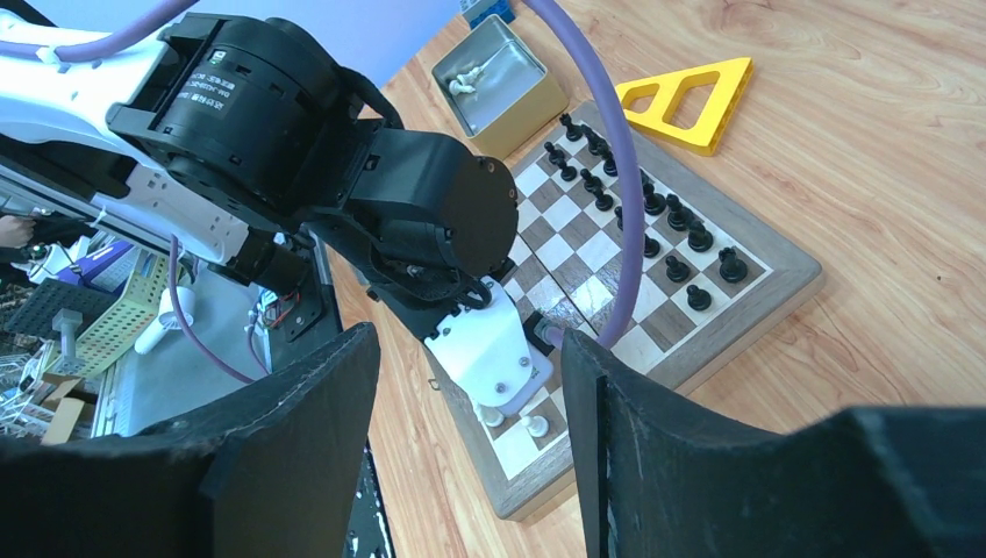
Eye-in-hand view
In 3D, how far are the fingertips from the small white pawn near (535, 423)?
(A) 494 mm
(B) 247 mm
(C) 988 mm
(D) 1977 mm
Answer: B
Looking at the image, how far left or right of the fingertips is the board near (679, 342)?
(A) 141 mm right
(B) 141 mm left
Answer: A
Forward gap along the gripper's axis between gripper tips and the board?
(A) 333 mm
(B) 108 mm
(C) 189 mm
Answer: B
